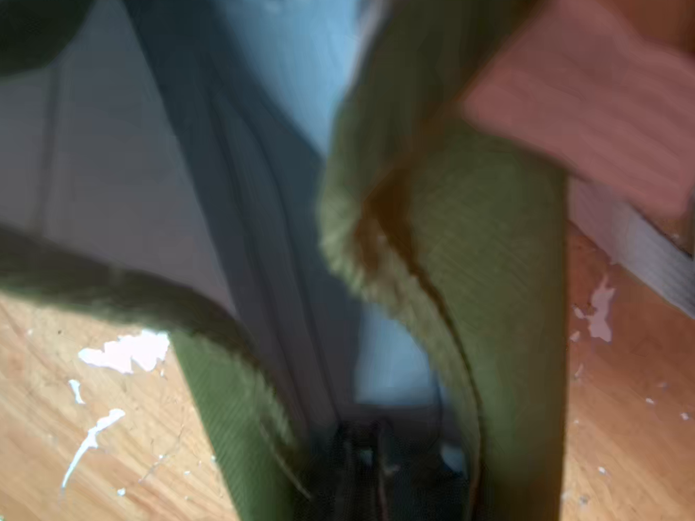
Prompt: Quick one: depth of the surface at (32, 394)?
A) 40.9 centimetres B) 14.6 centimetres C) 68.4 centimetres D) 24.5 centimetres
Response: B) 14.6 centimetres

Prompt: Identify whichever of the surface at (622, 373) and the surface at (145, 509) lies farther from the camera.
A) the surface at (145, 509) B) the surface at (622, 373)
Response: A) the surface at (145, 509)

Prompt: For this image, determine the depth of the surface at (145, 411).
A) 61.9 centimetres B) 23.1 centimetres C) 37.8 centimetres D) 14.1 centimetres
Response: D) 14.1 centimetres

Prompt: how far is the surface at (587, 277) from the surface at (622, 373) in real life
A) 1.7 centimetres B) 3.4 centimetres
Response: B) 3.4 centimetres

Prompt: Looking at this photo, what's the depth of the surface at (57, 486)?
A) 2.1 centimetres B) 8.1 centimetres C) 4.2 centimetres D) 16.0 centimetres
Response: D) 16.0 centimetres

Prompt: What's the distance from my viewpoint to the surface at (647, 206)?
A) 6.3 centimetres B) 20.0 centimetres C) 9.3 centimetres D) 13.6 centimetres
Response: C) 9.3 centimetres

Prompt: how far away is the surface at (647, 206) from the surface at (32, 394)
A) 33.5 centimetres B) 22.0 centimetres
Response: B) 22.0 centimetres

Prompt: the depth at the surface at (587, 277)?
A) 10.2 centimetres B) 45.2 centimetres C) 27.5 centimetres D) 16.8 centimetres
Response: A) 10.2 centimetres

